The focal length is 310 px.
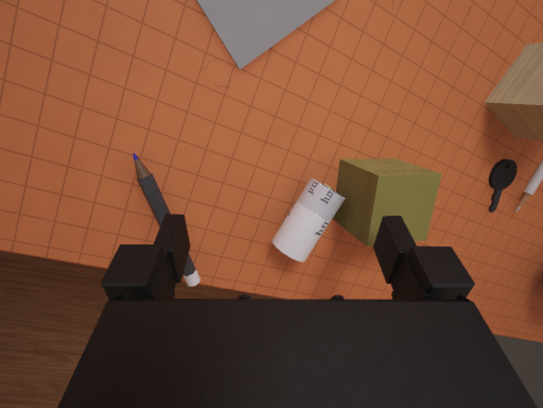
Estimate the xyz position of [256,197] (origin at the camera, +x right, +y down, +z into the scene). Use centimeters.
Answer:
(-1.0, -0.5, 20.5)

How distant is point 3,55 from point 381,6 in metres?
0.20

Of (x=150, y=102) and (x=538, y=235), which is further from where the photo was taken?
(x=538, y=235)

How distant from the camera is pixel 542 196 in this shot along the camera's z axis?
0.29 m

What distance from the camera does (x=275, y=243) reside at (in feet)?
0.67

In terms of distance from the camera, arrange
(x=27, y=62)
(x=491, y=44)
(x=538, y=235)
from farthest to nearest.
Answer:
(x=538, y=235) → (x=491, y=44) → (x=27, y=62)

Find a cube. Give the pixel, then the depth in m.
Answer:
(385, 196), 0.180 m

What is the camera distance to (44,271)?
0.61m

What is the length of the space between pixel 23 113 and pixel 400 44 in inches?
8.51

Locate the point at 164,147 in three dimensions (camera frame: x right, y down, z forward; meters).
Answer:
(-0.061, -0.032, 0.178)

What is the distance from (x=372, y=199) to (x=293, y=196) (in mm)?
54

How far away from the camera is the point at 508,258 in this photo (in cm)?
30.6

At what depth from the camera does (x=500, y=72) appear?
22.8cm

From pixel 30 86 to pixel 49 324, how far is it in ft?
1.62

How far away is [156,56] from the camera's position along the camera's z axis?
16.2cm

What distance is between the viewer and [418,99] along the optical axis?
0.22 meters

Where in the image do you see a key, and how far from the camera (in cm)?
(501,180), 26.2 cm

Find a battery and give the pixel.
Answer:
(308, 220)

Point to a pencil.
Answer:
(159, 210)

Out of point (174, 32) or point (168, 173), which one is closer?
point (174, 32)

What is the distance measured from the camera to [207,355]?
92 millimetres
